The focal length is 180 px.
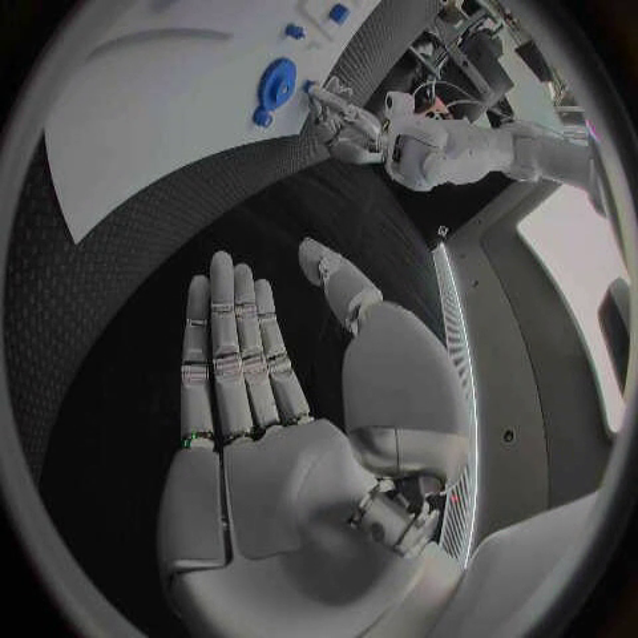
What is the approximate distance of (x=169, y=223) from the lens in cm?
17.2

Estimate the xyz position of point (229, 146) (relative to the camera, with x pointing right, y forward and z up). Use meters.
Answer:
(-0.111, 0.177, 0.179)

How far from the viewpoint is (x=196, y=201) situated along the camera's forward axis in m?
0.20

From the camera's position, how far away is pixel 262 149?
25.0 cm

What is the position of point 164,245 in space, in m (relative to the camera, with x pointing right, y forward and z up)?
(-0.204, 0.183, 0.079)

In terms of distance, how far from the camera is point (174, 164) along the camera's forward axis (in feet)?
0.41

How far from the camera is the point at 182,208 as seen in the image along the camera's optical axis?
0.18 m

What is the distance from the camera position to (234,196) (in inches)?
10.86

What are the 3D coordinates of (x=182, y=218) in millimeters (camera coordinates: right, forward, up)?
(-180, 191, 109)

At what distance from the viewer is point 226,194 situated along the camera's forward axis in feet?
0.83

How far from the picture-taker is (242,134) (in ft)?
0.59

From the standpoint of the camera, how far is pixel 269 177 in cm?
34.6
